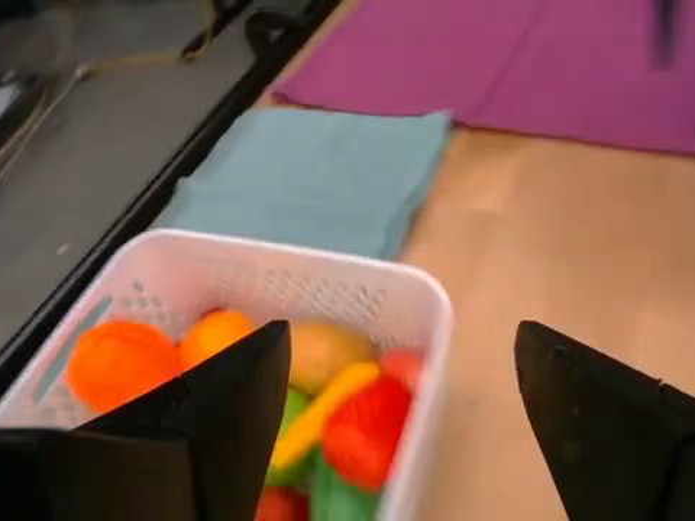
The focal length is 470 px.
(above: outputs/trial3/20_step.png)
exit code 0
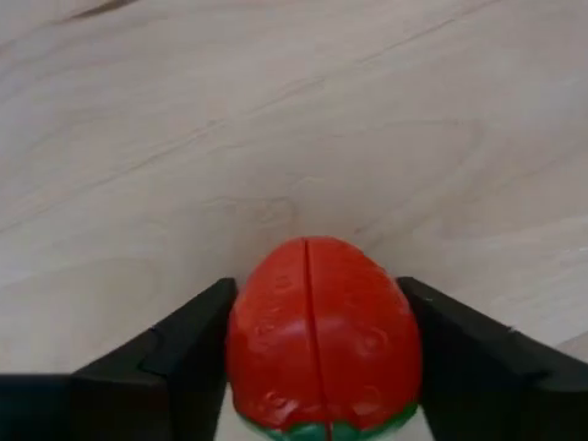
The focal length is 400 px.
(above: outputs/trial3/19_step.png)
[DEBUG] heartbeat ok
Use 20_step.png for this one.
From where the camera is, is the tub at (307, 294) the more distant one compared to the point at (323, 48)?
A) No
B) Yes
A
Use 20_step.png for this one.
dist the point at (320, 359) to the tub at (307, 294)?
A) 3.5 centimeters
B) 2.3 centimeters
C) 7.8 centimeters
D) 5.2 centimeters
A
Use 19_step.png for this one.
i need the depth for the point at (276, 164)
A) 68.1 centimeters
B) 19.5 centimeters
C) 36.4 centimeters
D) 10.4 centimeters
D
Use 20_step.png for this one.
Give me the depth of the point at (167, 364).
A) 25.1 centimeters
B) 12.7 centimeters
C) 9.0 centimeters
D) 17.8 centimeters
A
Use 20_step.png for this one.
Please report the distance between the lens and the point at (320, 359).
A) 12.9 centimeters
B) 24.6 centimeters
B
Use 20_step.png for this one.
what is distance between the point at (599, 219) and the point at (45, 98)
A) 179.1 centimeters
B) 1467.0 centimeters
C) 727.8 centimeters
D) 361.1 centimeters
D
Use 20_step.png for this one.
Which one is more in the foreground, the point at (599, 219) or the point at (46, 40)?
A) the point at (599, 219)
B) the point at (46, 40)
A
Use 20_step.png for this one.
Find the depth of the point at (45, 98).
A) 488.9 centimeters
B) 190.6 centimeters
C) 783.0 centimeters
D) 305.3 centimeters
D
